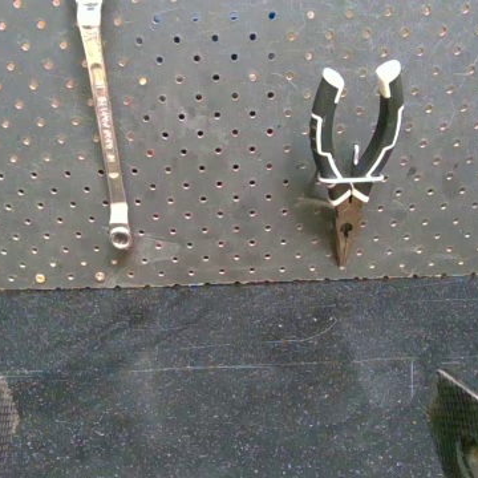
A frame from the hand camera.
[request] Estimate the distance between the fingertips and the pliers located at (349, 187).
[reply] 24.2 cm
